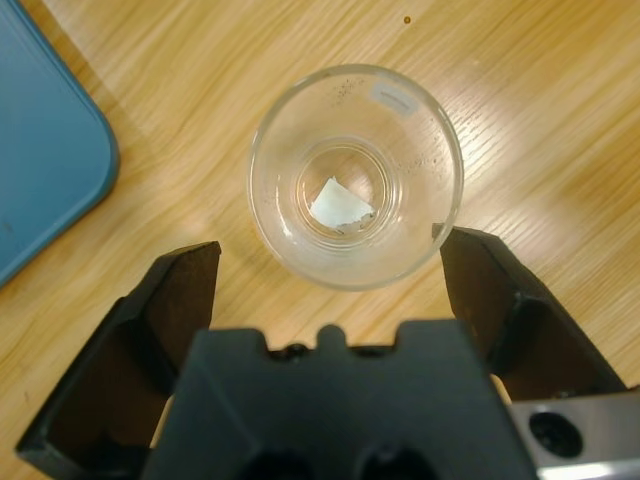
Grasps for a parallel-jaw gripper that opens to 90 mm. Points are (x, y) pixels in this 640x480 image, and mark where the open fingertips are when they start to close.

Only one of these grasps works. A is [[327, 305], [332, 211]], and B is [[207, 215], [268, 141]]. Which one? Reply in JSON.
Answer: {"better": "A", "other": "slips"}

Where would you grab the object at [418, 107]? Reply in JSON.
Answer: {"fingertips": [[336, 155], [486, 145]]}

